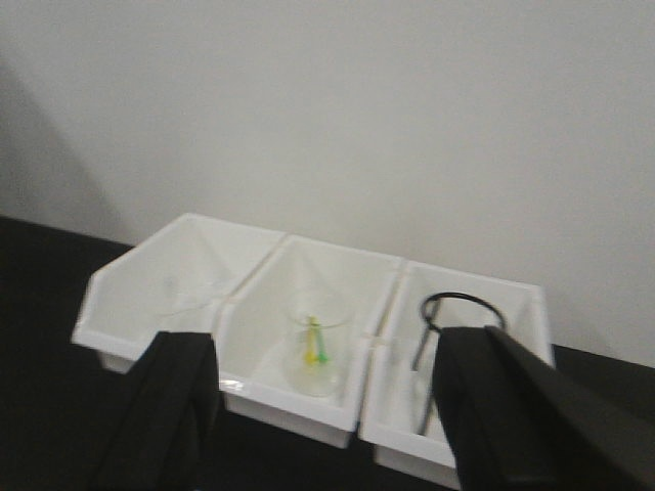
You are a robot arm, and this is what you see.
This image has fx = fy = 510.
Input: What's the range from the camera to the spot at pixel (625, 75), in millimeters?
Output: Around 535 mm
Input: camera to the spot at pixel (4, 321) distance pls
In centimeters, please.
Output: Around 67.0 cm
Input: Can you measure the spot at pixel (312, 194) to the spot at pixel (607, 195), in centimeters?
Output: Around 36.5 cm
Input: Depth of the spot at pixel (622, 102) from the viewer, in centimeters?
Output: Around 54.6 cm
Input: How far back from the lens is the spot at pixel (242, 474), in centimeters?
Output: Around 48.1 cm
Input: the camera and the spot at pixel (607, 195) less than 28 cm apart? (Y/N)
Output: N
